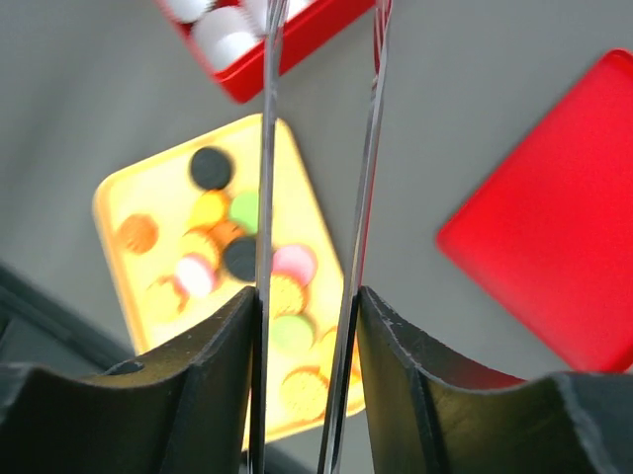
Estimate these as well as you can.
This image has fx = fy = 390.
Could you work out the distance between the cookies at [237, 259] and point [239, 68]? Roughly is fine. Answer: Straight line: 18 cm.
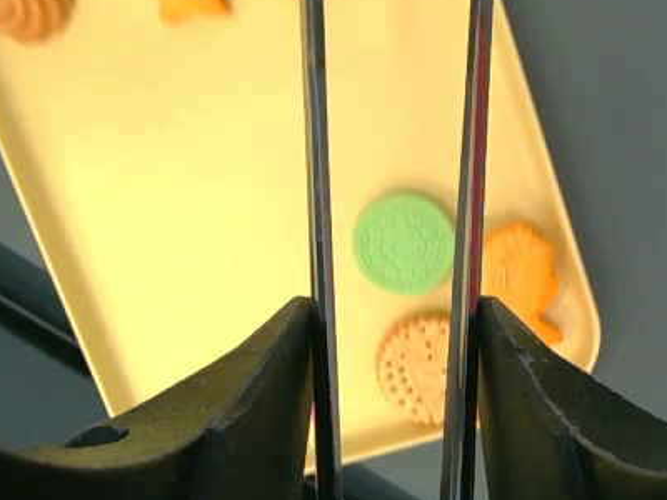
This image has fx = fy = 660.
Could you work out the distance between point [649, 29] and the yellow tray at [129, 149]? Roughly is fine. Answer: Straight line: 23 cm.
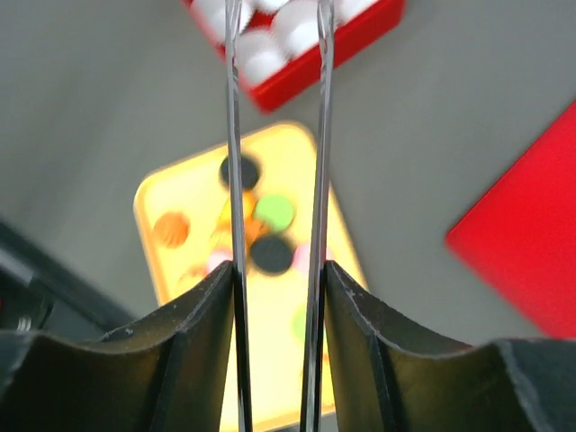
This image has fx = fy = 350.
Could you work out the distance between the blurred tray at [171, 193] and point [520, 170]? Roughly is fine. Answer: Straight line: 39 cm.
